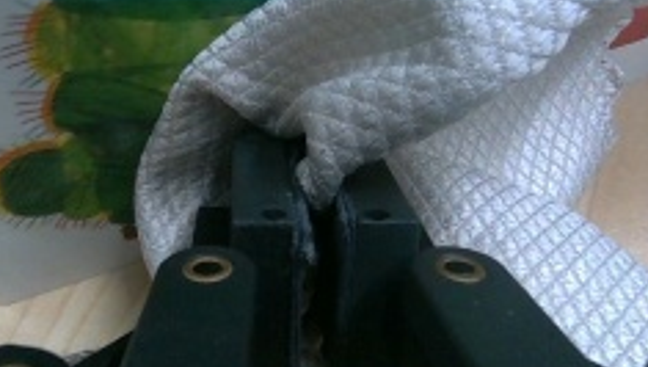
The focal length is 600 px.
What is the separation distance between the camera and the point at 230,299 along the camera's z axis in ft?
0.22

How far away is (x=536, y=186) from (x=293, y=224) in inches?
1.97

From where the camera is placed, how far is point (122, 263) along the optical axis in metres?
0.12

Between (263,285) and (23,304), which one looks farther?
(23,304)

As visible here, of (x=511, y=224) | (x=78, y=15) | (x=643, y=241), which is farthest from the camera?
(x=643, y=241)

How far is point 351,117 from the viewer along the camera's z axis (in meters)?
0.08

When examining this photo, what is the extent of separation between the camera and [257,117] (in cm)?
8.9

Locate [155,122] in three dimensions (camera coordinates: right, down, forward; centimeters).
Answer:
(-2.3, -0.8, 8.0)

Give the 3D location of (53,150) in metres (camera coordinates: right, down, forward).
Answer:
(-0.041, -0.005, 0.087)

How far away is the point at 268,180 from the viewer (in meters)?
0.08

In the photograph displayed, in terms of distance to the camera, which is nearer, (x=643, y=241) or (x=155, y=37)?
(x=155, y=37)

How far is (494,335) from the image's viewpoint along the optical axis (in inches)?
2.53

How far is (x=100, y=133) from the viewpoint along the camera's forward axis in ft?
0.28

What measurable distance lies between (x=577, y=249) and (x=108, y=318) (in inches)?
3.40

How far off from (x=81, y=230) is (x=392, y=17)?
63 millimetres

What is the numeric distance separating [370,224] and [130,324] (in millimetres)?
65

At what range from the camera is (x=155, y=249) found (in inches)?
3.58

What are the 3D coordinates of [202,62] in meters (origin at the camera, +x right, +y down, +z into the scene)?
(-0.016, -0.016, 0.076)

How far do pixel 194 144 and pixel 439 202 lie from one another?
4.0 centimetres

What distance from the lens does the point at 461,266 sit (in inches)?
3.02

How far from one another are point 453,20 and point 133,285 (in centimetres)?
8.5

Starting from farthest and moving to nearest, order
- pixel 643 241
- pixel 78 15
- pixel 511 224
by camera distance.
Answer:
1. pixel 643 241
2. pixel 511 224
3. pixel 78 15
